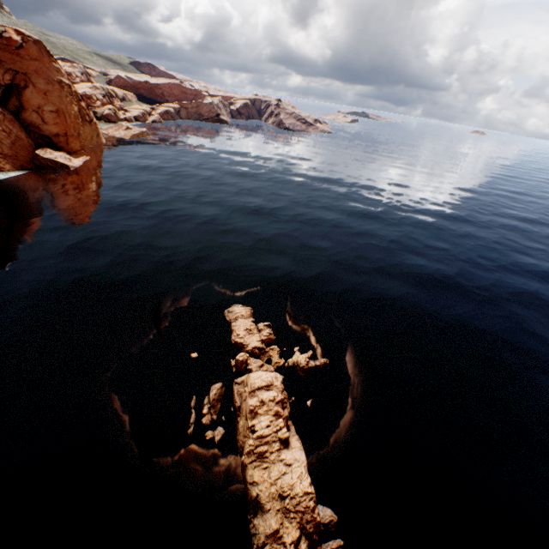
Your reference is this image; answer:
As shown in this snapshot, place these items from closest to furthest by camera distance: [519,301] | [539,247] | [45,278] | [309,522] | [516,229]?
[309,522], [45,278], [519,301], [539,247], [516,229]

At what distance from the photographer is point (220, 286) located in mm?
27844

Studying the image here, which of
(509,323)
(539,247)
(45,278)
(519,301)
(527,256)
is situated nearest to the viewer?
(45,278)

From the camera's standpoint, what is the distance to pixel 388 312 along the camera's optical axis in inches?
1089

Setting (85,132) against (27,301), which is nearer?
(27,301)

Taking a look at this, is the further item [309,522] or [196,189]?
[196,189]

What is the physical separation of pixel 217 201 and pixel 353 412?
3809cm

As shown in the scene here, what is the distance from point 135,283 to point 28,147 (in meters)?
42.7

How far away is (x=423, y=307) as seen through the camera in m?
29.1

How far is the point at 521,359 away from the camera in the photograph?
24562mm

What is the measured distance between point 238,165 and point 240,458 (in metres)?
62.5

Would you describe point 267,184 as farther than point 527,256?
Yes

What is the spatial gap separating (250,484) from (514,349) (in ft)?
87.1

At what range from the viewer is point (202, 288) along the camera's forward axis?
1069 inches

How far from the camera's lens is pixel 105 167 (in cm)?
5294

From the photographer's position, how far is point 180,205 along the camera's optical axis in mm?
42812

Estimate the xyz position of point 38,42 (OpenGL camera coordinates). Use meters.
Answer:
(-42.94, 42.16, -49.88)

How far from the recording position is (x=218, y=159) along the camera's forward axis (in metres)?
68.8

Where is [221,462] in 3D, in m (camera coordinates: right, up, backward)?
(-2.92, -10.43, -15.20)

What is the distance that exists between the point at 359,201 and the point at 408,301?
103ft

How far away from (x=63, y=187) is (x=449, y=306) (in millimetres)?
56170

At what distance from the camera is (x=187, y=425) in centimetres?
1658

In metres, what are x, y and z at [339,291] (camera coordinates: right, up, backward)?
(6.98, -1.80, -29.58)
